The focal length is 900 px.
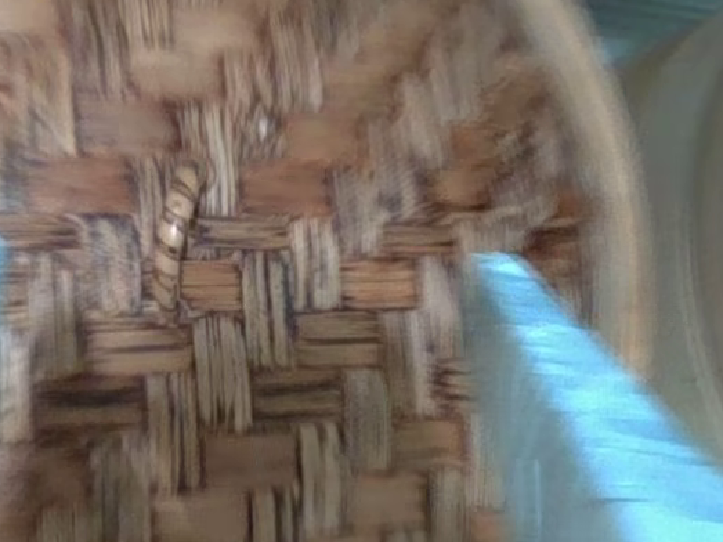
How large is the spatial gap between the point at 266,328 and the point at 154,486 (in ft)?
0.154

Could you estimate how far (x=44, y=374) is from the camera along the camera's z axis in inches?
7.70

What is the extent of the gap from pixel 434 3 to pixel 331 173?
0.187 ft

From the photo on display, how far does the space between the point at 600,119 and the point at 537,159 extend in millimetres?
21

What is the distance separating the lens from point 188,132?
21.9 centimetres

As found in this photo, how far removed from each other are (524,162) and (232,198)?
0.284 ft

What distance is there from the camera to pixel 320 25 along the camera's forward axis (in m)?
0.238

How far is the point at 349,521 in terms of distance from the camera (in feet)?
0.745

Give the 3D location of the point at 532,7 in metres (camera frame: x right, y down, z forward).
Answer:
(0.044, -0.071, 0.263)

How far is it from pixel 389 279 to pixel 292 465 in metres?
0.055

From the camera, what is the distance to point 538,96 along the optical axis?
0.266 meters

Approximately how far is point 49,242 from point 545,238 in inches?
5.43

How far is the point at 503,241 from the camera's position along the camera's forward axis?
0.259 metres

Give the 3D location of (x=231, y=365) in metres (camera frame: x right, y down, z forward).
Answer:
(-0.032, 0.023, 0.216)

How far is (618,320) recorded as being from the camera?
0.266 m

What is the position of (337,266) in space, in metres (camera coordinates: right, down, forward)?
(-0.007, -0.001, 0.233)

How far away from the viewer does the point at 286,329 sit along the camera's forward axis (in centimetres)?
22.4

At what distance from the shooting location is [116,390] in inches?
8.00
